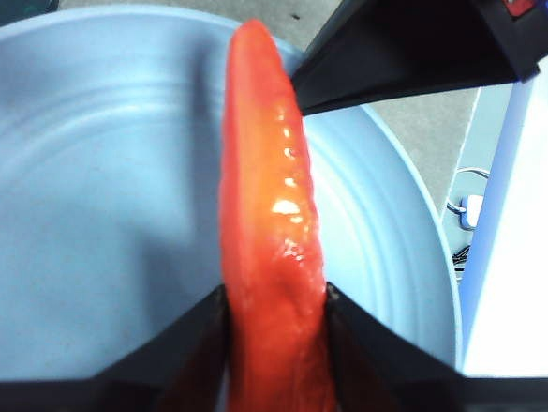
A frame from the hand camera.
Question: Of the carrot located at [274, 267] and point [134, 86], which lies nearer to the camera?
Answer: the carrot located at [274, 267]

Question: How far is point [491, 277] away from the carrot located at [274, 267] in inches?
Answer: 7.7 inches

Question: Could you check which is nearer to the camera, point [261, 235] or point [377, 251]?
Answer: point [261, 235]

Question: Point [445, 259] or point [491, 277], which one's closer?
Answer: point [445, 259]

